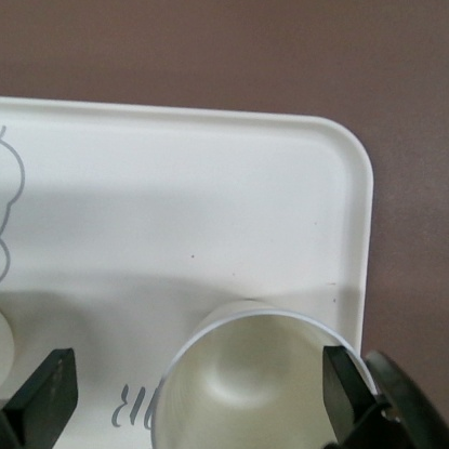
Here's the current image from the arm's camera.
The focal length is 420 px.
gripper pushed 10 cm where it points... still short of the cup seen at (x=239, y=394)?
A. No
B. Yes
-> A
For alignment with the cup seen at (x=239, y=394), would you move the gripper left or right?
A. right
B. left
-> A
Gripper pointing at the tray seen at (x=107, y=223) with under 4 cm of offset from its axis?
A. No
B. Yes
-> A
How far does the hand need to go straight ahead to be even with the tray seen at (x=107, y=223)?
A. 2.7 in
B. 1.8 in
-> A
